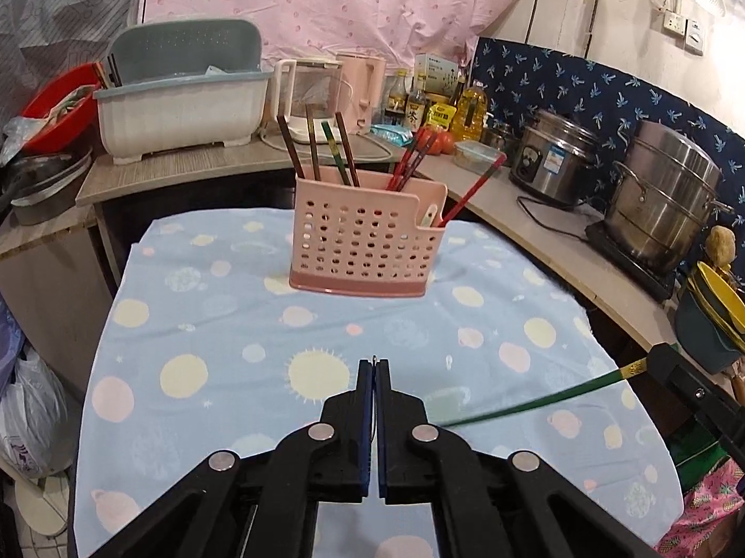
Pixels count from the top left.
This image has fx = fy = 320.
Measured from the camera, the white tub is 46.0 centimetres away.
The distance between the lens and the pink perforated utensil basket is 37.5 centimetres.
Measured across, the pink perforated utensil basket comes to 17.9 centimetres.
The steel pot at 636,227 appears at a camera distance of 54.8 centimetres.
